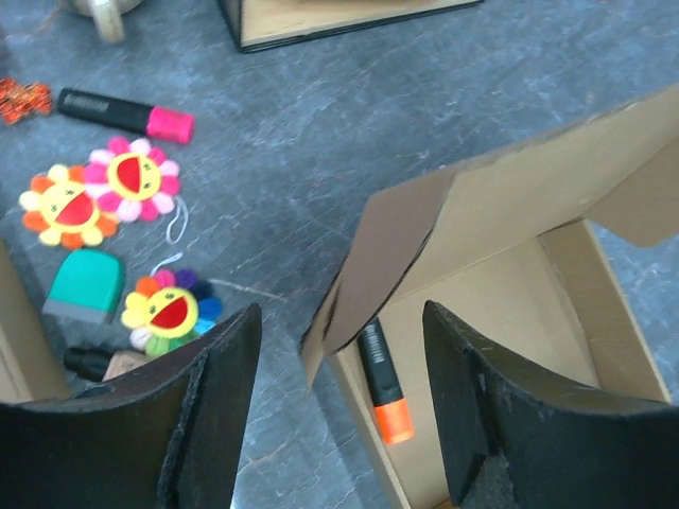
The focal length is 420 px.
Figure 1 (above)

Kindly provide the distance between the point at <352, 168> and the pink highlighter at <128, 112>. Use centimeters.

20.0 centimeters

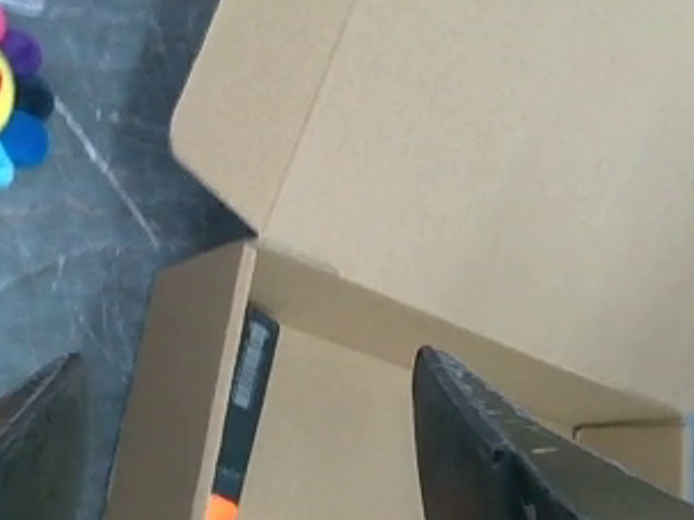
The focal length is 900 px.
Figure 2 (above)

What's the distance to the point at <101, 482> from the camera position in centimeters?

30.6 centimeters

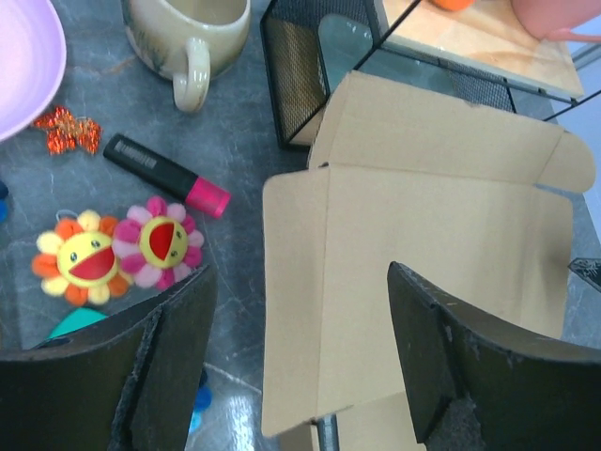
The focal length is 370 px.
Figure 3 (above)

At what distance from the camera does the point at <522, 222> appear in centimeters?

36.6 centimeters

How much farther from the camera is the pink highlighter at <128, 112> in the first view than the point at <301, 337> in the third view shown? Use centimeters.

11.4 centimeters

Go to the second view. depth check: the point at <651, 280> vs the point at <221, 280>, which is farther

the point at <651, 280>

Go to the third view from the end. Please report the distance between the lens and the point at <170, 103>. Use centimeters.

37.0 centimeters

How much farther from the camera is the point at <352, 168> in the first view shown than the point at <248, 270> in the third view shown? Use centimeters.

6.9 centimeters

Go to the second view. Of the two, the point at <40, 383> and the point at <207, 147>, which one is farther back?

the point at <207, 147>

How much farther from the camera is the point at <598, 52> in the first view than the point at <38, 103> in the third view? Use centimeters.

25.6 centimeters

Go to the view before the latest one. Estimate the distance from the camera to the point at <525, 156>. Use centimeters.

35.8 centimeters

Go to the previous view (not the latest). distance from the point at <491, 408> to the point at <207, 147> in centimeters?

15.6 centimeters

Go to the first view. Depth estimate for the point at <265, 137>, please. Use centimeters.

38.6 centimeters

